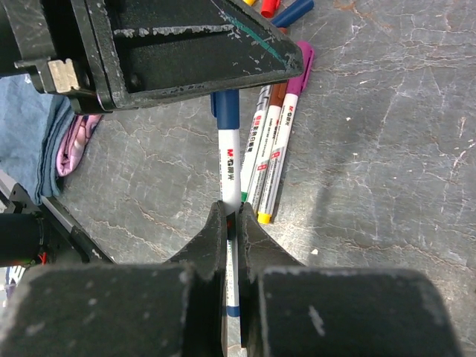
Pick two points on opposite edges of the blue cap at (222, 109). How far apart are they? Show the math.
Actual size ≈ 1.4 cm
Edges: (211, 109), (239, 109)
Apparent size = 239 - 211 = 28 px
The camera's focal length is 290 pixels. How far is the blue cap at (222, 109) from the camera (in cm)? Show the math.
Distance = focal length · actual size / apparent size = 290 · 1.4 / 28 = 14.5 cm
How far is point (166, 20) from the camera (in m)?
0.110
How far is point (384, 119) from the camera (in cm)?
19.3
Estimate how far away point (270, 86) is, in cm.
22.8
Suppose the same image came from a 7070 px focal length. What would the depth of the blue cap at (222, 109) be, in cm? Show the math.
Distance = focal length · actual size / apparent size = 7070 · 1.4 / 28 = 353.5 cm
